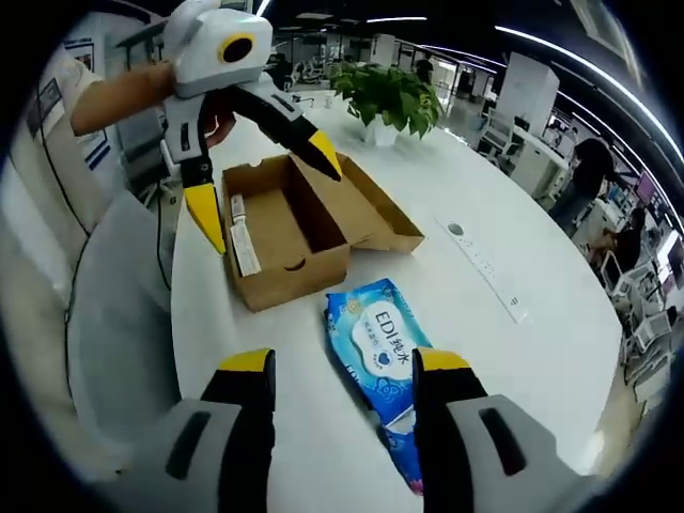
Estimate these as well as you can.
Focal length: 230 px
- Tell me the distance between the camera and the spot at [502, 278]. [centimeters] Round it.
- roughly 39 cm
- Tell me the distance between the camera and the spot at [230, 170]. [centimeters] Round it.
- roughly 41 cm
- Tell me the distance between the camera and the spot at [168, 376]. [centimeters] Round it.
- roughly 24 cm
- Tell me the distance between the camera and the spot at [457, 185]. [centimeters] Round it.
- roughly 61 cm
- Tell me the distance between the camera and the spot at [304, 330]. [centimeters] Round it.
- roughly 30 cm
